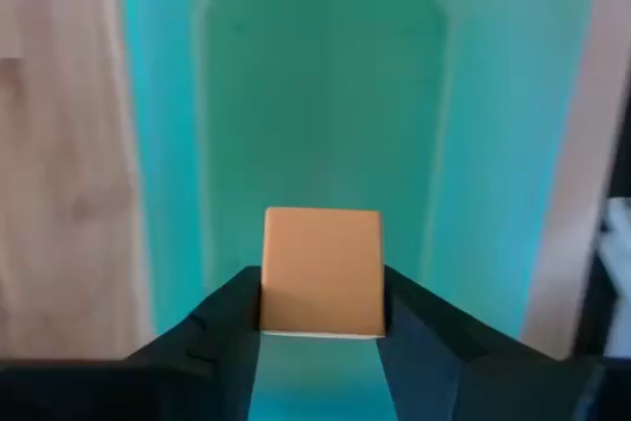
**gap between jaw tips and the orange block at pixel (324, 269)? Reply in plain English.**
The gap between the jaw tips and the orange block at pixel (324, 269) is about 0.7 in.

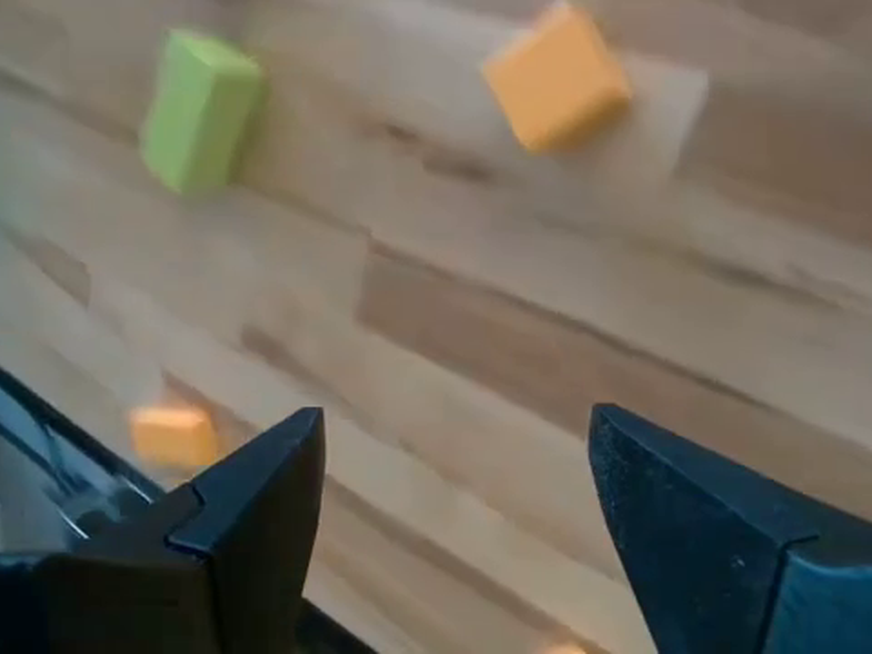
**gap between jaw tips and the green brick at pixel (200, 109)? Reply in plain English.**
The gap between the jaw tips and the green brick at pixel (200, 109) is about 7.8 in.

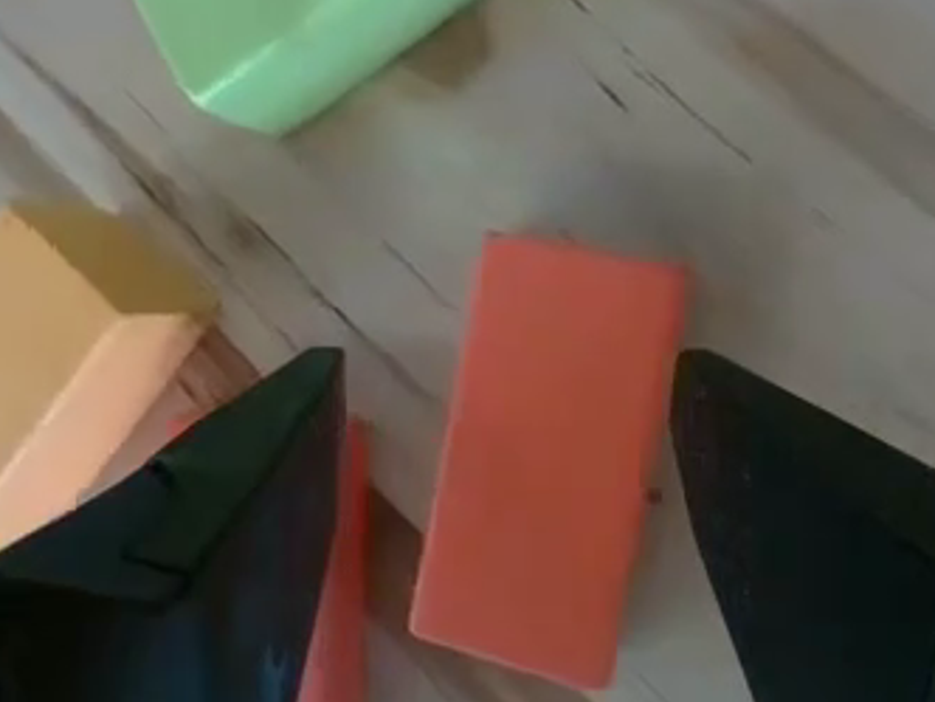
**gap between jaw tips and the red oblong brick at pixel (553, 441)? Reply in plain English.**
The gap between the jaw tips and the red oblong brick at pixel (553, 441) is about 0.7 in.

